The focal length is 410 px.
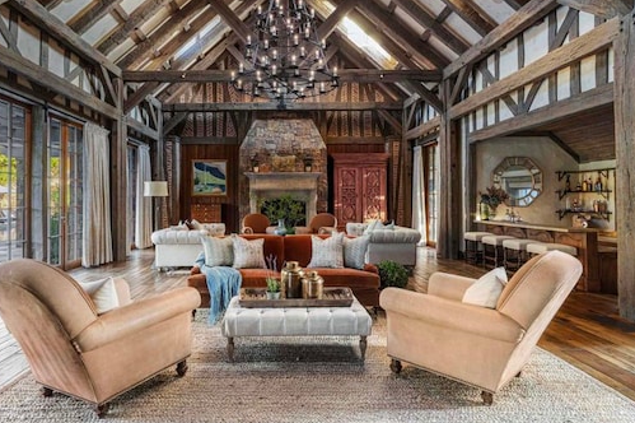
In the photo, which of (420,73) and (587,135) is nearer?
(587,135)

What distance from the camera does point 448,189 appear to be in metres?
8.59

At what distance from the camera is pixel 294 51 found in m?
5.77

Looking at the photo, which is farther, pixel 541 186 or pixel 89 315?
pixel 541 186

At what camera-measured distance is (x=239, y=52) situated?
10.5 metres

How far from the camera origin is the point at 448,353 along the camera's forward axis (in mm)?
2698

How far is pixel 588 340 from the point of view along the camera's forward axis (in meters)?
3.79

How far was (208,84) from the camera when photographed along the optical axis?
11.7 metres

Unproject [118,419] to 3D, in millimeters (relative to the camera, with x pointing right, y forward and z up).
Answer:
(-1127, 2278, -1174)

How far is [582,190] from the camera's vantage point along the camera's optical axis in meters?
7.92

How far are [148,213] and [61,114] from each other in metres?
4.62

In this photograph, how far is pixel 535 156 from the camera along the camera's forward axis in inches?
324

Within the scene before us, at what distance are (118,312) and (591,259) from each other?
5909 millimetres

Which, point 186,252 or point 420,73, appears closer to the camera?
point 186,252

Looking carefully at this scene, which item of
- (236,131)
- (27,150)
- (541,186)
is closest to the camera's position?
(27,150)

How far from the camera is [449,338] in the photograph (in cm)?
268

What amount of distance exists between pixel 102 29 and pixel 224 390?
21.3 feet

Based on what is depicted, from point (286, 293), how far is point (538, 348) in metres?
2.13

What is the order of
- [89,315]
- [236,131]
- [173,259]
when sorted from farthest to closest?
[236,131] → [173,259] → [89,315]

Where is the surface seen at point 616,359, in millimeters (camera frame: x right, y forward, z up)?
(2268, 3358, -1124)

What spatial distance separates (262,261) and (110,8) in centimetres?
454

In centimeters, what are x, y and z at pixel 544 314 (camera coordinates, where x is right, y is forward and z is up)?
(132, 254, -60)

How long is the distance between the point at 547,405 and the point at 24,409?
3.13m
